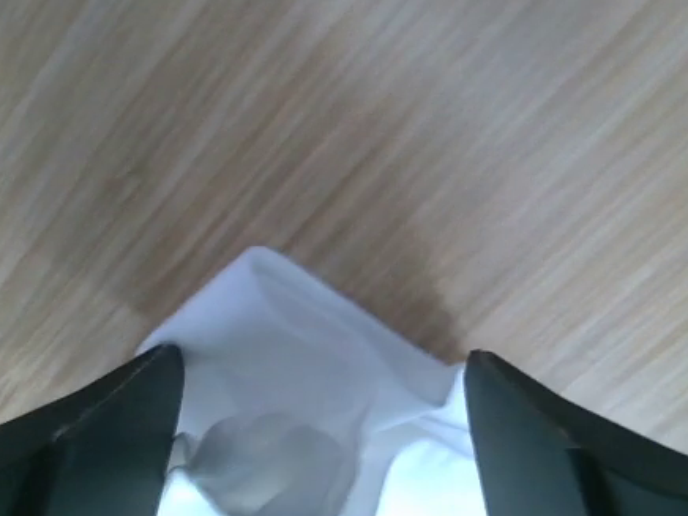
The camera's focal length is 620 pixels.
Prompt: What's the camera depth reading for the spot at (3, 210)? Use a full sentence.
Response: From the lens, the spot at (3, 210) is about 140mm away.

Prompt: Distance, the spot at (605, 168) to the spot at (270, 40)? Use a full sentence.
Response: The distance from the spot at (605, 168) to the spot at (270, 40) is 83mm.

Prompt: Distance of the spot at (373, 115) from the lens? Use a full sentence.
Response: The spot at (373, 115) has a depth from the camera of 138mm.

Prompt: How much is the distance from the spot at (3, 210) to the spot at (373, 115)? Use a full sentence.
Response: The spot at (3, 210) and the spot at (373, 115) are 87mm apart.

